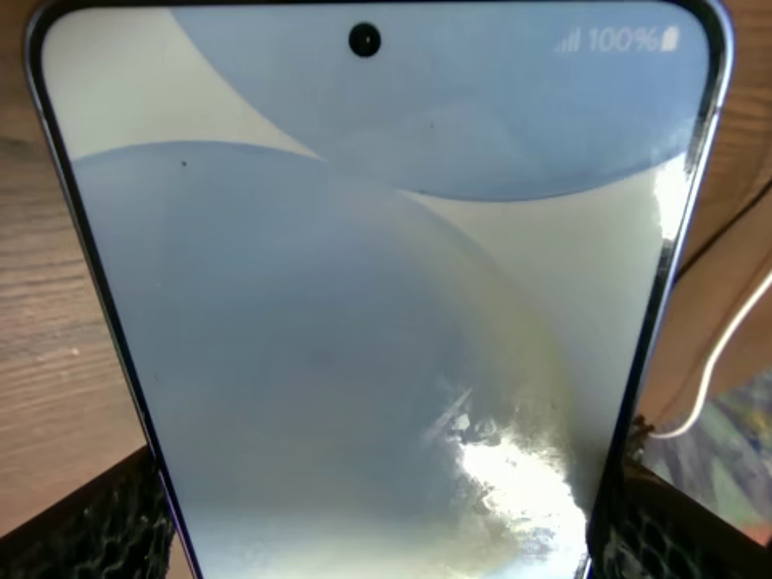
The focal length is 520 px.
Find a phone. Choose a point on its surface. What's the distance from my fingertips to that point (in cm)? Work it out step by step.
Where the fingertips would meet: at (388, 475), depth ≈ 9.5 cm
Phone: at (380, 179), depth ≈ 6.5 cm
Ahead = object depth - fingertip depth = 6.5 - 9.5 = -3.0 cm
Right of the fingertips ≈ -0.1 cm
Down from the fingertips ≈ -4.8 cm
Straight-line distance = √(ahead² + right² + down²) = √((-3.0)² + (-0.1)² + (-4.8)²) = 5.7 cm
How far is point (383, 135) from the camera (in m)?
0.06
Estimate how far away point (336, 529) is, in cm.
9.5
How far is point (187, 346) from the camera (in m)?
0.08
